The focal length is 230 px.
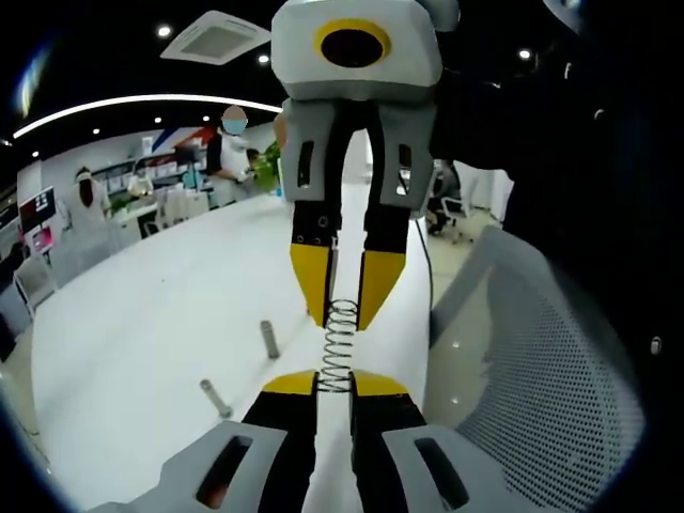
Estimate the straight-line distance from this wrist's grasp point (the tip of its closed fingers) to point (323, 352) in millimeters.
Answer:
172

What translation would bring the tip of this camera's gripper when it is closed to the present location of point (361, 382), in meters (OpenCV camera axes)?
(0.006, -0.007, -0.025)

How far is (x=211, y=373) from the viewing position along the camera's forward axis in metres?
0.231

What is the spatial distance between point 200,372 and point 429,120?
341 mm

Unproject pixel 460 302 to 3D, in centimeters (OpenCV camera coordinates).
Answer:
(17.3, 5.5, 28.9)

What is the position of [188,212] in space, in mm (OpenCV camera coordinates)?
(-1989, -697, 2461)

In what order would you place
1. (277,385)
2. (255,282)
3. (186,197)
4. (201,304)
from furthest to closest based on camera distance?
(186,197) > (255,282) > (201,304) > (277,385)

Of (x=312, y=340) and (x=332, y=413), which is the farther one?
(x=312, y=340)

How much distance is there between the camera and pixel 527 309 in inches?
6.65

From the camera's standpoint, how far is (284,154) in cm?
10.9

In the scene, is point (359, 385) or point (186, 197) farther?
point (186, 197)

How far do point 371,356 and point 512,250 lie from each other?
0.745 ft

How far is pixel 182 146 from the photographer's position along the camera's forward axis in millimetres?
2743

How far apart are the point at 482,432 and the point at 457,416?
0.155ft

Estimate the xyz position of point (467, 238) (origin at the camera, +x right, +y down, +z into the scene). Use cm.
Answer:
(179.3, -36.4, 279.8)

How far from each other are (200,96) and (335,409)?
4.569 metres

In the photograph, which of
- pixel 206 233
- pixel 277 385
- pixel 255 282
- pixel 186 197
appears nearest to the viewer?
pixel 277 385

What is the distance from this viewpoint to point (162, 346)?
258 millimetres

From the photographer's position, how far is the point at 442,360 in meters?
0.253

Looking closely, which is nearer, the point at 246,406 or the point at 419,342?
the point at 246,406

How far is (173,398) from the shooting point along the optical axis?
0.604 ft

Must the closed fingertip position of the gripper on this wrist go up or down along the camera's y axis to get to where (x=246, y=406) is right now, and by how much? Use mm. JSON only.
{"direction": "down", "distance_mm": 95}

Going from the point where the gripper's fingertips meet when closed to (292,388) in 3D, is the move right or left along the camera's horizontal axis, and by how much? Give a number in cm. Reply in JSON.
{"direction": "left", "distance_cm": 2.4}

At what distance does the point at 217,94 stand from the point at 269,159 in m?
4.294

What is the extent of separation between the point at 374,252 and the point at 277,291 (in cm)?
33.4

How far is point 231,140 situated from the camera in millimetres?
1384

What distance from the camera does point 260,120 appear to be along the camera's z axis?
4.508m
